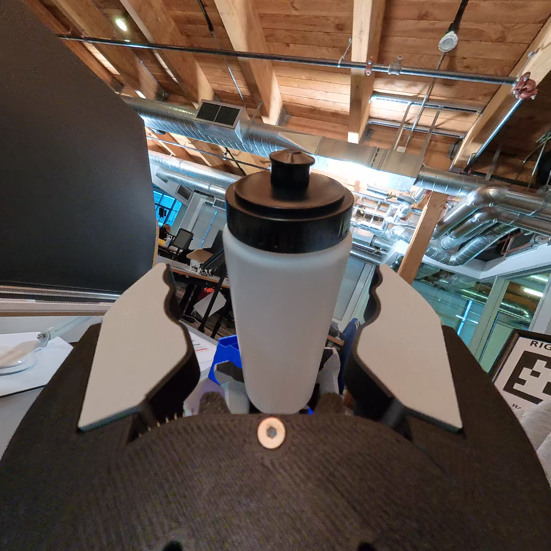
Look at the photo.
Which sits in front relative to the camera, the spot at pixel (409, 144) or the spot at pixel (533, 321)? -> the spot at pixel (533, 321)
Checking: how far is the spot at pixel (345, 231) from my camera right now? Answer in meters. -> about 0.1 meters
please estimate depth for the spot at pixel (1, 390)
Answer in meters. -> about 0.3 meters
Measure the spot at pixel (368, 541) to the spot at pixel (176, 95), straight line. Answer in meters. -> about 5.6 meters
